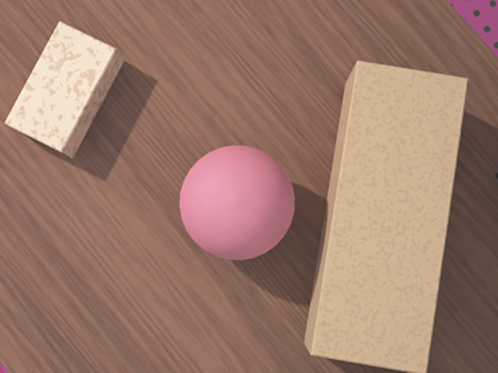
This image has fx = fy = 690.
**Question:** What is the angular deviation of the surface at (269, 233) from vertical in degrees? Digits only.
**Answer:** 38

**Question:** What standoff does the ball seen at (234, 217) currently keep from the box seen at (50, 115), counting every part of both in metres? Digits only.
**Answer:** 0.064

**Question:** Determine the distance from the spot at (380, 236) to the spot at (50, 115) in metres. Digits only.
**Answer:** 0.177

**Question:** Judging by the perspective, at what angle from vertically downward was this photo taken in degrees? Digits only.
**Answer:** 6

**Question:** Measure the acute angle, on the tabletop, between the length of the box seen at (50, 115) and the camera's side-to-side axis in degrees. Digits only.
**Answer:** 64

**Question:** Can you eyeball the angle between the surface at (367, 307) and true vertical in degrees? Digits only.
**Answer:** 90

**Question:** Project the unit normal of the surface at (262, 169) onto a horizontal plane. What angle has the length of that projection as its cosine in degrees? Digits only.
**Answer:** 47

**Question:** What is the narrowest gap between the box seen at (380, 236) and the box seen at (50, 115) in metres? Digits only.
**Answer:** 0.121

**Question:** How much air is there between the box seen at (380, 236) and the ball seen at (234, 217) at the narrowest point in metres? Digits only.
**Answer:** 0.018

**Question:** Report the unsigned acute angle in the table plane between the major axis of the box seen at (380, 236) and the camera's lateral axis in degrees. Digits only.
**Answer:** 80

